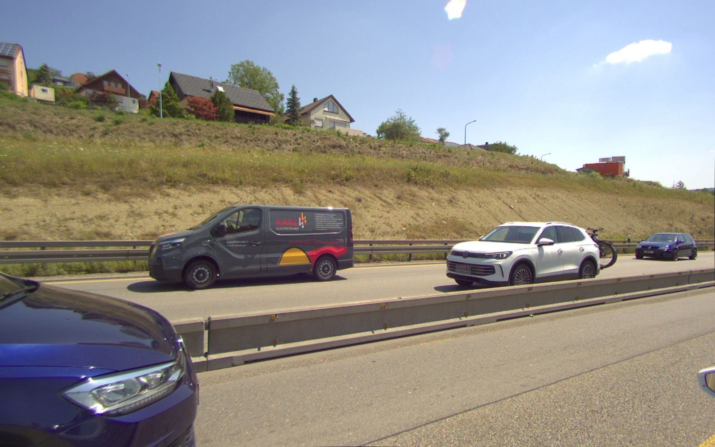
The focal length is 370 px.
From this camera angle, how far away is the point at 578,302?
7132 millimetres

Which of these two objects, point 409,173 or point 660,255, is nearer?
point 660,255

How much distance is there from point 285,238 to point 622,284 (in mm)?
7887

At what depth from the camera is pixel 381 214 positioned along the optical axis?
846 inches

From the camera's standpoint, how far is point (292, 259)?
9.29m

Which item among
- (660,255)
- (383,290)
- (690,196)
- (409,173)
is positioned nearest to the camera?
(383,290)

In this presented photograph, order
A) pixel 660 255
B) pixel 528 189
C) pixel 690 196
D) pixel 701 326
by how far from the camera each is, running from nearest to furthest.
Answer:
pixel 701 326 < pixel 660 255 < pixel 528 189 < pixel 690 196

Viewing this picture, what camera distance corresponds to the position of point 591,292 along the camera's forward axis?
753 cm

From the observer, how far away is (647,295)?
822 centimetres

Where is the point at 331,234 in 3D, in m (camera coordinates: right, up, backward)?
(-0.76, -0.20, -9.83)

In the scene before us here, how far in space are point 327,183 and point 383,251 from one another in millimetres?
8884

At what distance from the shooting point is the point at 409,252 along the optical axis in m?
15.7

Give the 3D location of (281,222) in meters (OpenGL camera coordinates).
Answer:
(-2.02, 0.09, -9.40)

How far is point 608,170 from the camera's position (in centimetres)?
7474

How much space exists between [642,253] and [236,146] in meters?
31.6

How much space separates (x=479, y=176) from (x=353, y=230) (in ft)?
84.2

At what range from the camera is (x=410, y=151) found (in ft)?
143

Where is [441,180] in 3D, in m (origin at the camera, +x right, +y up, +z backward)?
(6.59, 3.55, -29.54)

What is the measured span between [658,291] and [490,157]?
4504 centimetres

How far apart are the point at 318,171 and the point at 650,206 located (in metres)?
44.6

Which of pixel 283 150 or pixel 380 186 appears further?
pixel 283 150

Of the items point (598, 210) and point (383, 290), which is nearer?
point (383, 290)

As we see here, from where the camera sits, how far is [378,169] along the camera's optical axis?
1052 inches
